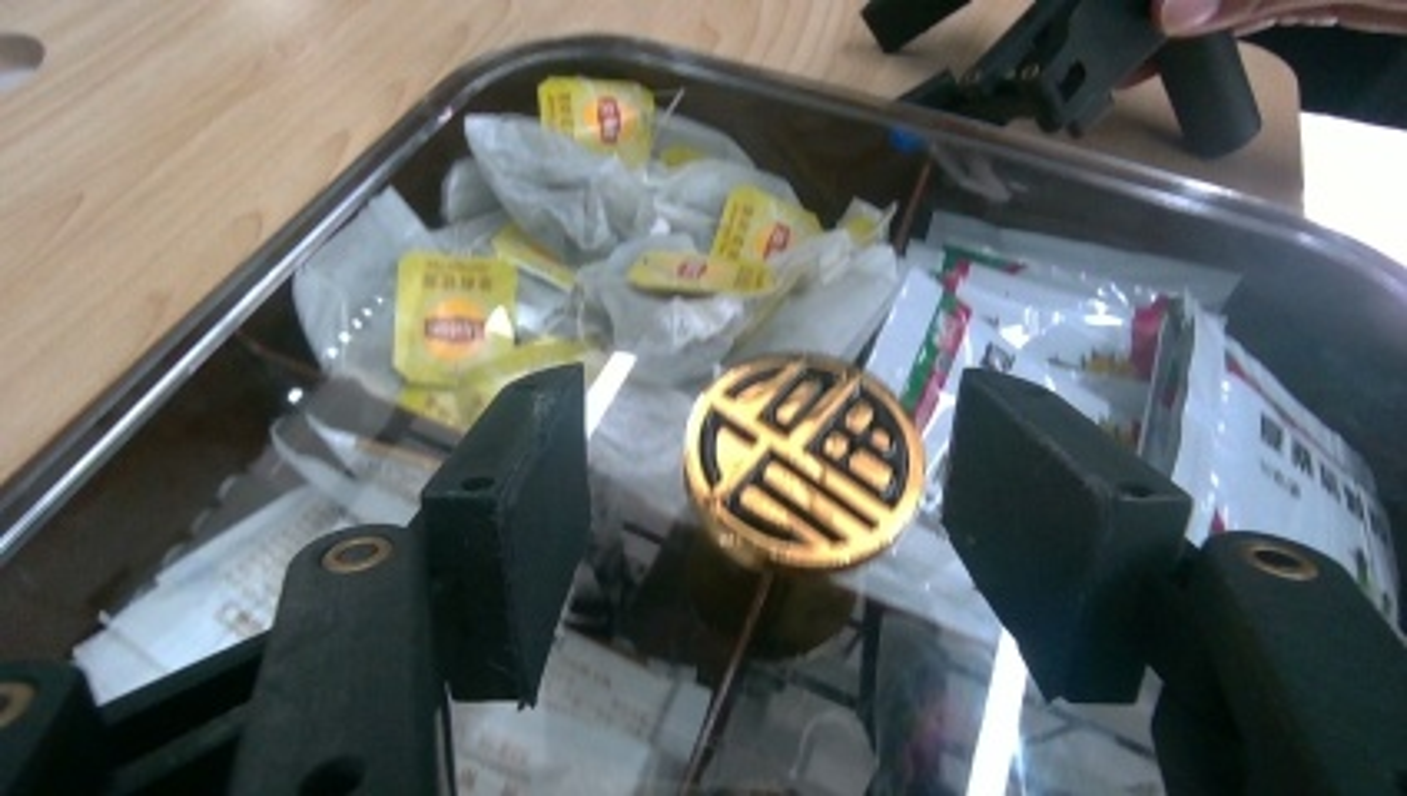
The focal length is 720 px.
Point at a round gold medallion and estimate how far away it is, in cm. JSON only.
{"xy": [804, 459], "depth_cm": 9.8}
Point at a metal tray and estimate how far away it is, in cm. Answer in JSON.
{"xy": [200, 356], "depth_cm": 14.6}
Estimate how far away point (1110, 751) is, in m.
0.11
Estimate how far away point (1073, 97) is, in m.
0.22
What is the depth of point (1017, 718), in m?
0.12
